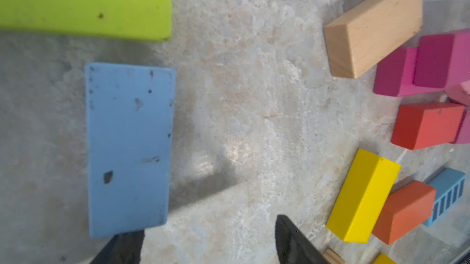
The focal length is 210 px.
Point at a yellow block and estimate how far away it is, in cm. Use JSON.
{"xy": [374, 171], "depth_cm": 13.6}
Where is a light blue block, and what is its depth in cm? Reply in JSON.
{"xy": [130, 92], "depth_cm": 6.9}
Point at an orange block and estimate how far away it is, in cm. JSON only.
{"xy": [407, 211], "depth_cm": 16.8}
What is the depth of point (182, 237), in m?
0.11
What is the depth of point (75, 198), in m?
0.08
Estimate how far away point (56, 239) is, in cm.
8.5
